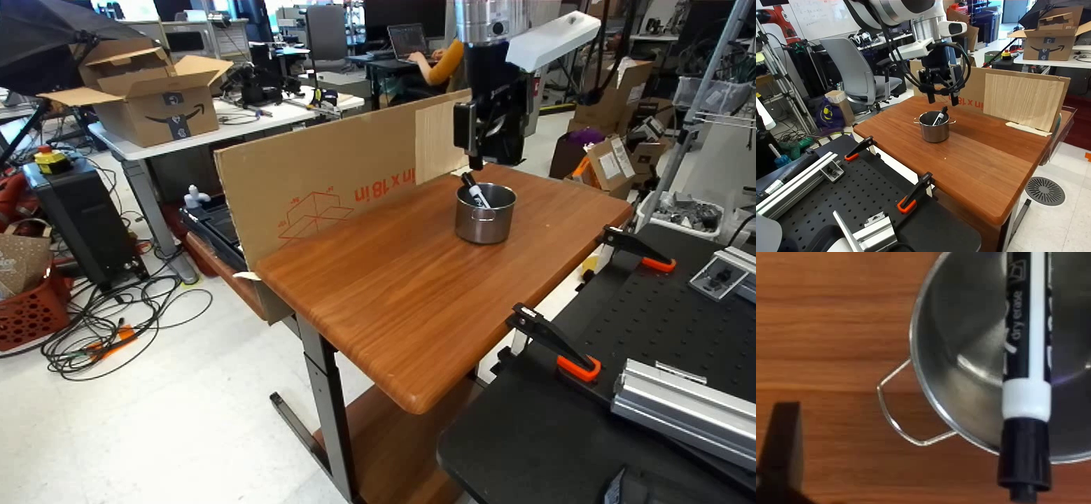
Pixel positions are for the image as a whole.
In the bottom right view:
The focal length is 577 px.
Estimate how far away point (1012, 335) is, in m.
0.224
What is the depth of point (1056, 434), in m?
0.230
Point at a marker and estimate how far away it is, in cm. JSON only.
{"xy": [1026, 328], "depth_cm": 22.1}
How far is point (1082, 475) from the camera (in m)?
0.286
